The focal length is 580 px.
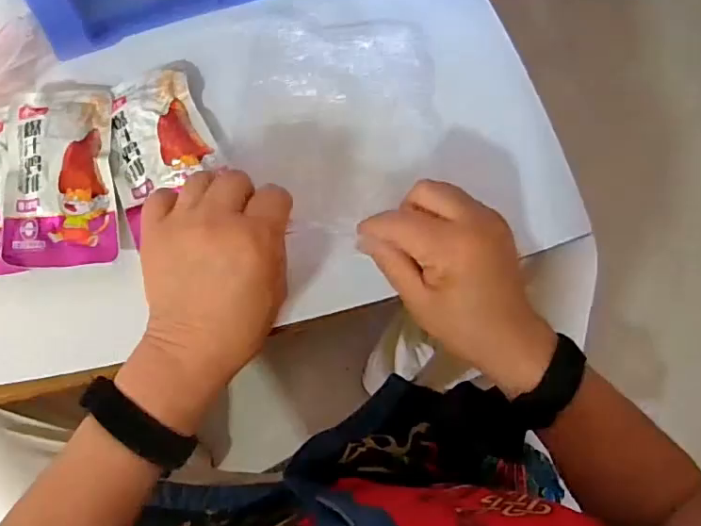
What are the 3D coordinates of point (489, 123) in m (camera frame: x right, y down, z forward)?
(0.112, -0.105, 0.439)

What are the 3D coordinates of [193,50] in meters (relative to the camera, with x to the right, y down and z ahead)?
(-0.118, -0.166, 0.420)

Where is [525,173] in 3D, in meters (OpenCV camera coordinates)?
(0.139, -0.066, 0.437)

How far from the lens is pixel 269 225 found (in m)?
0.294

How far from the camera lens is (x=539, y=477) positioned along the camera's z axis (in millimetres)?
462

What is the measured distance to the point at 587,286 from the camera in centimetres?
50.7

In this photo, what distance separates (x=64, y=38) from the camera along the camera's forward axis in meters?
0.375

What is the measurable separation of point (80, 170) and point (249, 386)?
21.99 inches

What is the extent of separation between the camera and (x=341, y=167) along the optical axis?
410mm

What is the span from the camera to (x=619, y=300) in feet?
3.385

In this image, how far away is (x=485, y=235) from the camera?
32.3cm

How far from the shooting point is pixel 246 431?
2.820 ft

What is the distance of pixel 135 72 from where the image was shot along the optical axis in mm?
413
